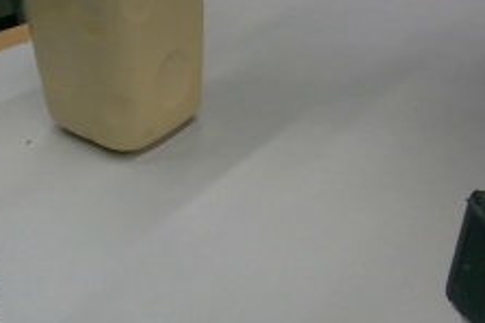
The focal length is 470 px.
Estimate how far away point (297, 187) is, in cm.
26.2
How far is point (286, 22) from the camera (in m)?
0.460
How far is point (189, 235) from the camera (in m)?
0.233
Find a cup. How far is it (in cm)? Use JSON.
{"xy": [120, 50], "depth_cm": 23.5}
